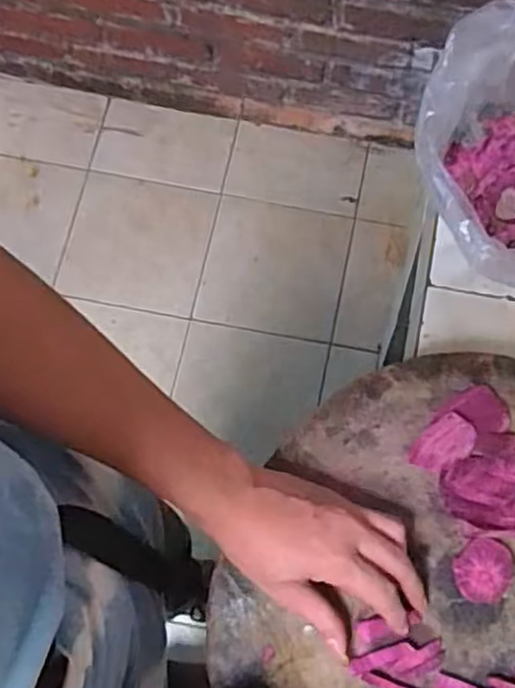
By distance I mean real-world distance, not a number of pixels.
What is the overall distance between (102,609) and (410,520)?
0.23m

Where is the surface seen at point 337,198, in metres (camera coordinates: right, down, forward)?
(0.183, -0.309, 1.527)

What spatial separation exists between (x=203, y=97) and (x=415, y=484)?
1242mm

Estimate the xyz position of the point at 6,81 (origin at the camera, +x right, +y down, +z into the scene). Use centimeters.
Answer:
(-53.9, -56.7, 167.3)

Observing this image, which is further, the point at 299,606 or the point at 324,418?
the point at 324,418

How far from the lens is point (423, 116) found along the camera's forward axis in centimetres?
57.6

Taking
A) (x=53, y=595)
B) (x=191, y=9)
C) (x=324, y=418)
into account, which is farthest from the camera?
(x=191, y=9)

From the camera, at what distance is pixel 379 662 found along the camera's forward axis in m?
0.47

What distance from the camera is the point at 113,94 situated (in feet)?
5.31

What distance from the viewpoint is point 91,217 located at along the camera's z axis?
1541 millimetres

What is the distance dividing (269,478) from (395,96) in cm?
114.5

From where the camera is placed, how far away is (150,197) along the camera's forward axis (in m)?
1.56

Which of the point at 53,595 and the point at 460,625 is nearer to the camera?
the point at 53,595

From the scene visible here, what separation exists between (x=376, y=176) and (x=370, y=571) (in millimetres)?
1217

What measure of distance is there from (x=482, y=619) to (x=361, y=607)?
0.296ft

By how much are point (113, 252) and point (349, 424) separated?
107.1 cm

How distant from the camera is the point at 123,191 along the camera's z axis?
5.135 ft

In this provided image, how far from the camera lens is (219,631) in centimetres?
49.0

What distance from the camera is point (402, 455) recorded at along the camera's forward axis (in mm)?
521

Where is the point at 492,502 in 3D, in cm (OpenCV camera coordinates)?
(17.0, 11.4, 47.1)

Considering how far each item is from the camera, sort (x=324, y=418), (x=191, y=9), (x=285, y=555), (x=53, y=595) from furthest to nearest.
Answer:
(x=191, y=9)
(x=324, y=418)
(x=285, y=555)
(x=53, y=595)

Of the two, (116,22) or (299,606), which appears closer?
(299,606)

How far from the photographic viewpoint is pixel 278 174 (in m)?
1.55
